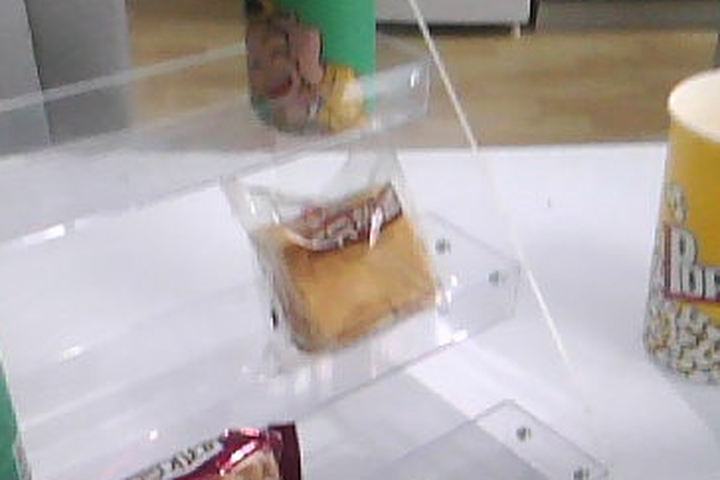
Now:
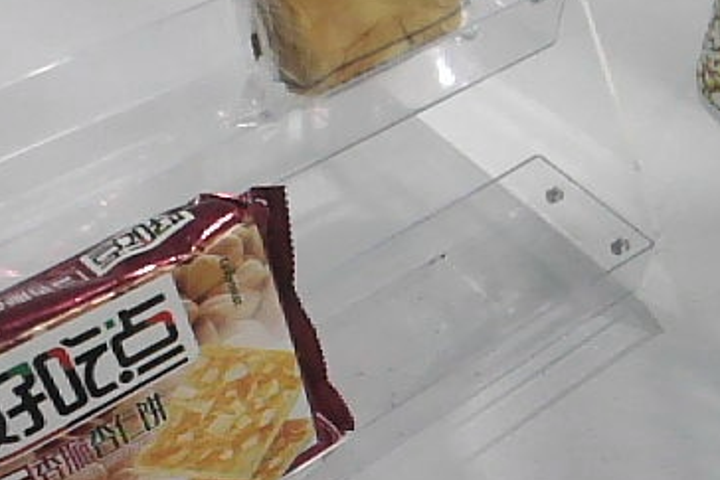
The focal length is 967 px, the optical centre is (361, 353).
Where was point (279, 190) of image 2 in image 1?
[291, 427]
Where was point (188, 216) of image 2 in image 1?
[218, 446]
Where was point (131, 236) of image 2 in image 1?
[172, 462]
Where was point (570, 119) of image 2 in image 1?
[536, 371]
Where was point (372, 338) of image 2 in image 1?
out of view
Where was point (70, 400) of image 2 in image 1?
out of view
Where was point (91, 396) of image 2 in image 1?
out of view
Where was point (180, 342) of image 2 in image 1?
out of view
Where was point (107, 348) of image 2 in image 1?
out of view
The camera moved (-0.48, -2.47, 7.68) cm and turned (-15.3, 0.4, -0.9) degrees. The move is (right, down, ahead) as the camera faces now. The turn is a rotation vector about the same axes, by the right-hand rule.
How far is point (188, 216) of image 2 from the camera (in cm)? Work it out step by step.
In image 1: (218, 446)
Lens distortion: small
Corrected for the turn = (218, 446) rotated by (15.3, -0.4, 0.9) degrees = (210, 183)
Shift in y = 183 - 216 = -33 px
Pixels from centre = 183 - 353 = -170 px
Depth = (focal length * move down - pixels from centre * move ahead) / shift = (967 * (-2.47) - (-170) * 7.68) / (-33) = (-2388.49 - (-1305.6)) / (-33) = -1082.89 / (-33) = 32.8 cm
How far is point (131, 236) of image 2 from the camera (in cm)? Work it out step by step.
In image 1: (172, 462)
Lens distortion: small
Corrected for the turn = (172, 462) rotated by (15.3, -0.4, 0.9) degrees = (164, 199)
Shift in y = 199 - 236 = -37 px
Pixels from centre = 199 - 353 = -154 px
Depth = (focal length * move down - pixels from centre * move ahead) / shift = (967 * (-2.47) - (-154) * 7.68) / (-37) = (-2388.49 - (-1182.72)) / (-37) = -1205.77 / (-37) = 32.6 cm
